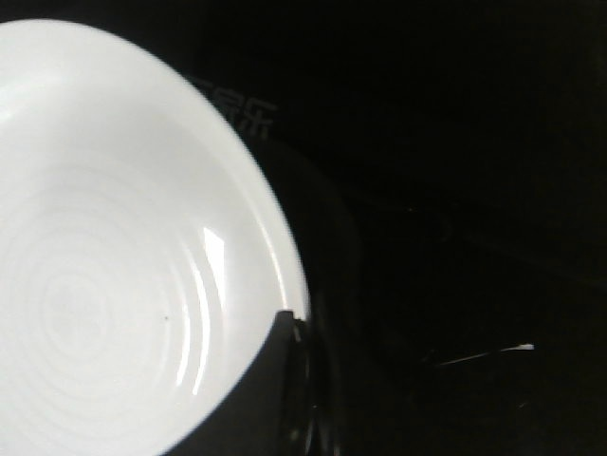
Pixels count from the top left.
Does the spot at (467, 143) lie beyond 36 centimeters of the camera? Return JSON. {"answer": false}
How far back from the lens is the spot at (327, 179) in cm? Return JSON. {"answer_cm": 18.9}
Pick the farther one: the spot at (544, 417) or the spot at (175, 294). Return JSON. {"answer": "spot at (544, 417)"}
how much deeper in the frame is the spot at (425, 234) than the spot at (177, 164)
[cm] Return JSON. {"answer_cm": 4.8}
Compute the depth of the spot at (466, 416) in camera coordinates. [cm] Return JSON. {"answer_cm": 17.5}
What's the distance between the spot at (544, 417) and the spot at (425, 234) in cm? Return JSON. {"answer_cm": 7.8}
